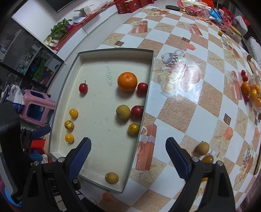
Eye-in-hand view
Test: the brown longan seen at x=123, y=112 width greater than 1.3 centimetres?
yes
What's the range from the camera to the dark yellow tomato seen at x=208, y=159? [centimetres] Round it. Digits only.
13
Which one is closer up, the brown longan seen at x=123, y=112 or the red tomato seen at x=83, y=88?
brown longan
